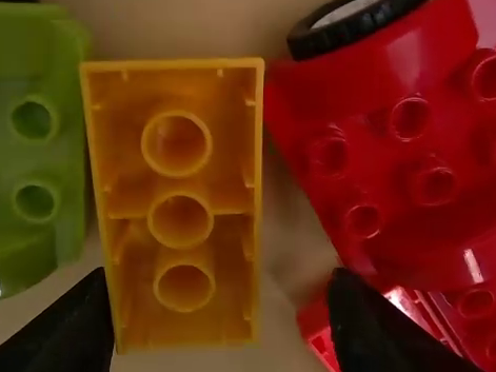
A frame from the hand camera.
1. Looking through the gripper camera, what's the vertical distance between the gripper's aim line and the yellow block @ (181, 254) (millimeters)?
Offset is 12 mm up.
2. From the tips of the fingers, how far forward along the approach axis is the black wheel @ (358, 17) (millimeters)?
6 mm ahead.
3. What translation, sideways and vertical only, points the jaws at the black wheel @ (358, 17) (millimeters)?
The offset is 24 mm to the right and 60 mm up.
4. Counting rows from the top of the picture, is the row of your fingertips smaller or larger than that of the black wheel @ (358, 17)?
The row number is larger for the fingertips.
